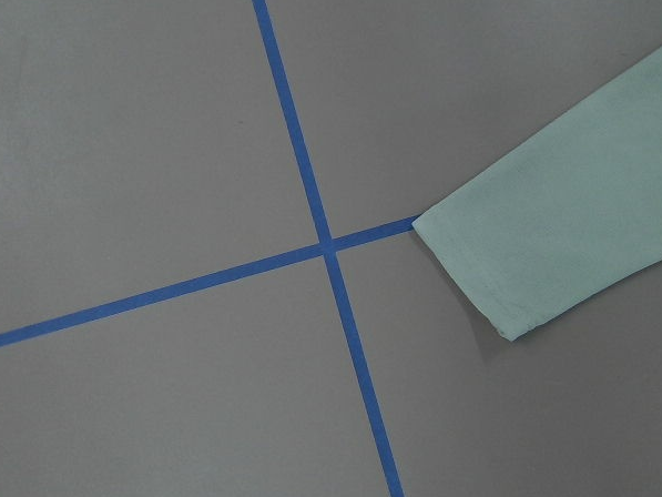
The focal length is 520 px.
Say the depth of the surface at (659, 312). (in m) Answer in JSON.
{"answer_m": 0.389}
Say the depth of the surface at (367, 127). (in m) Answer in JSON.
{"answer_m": 0.403}
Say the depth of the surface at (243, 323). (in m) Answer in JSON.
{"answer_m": 0.401}
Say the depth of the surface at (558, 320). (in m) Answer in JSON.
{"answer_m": 0.392}
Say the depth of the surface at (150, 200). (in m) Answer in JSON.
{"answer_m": 0.407}
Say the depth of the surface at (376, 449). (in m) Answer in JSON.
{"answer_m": 0.394}
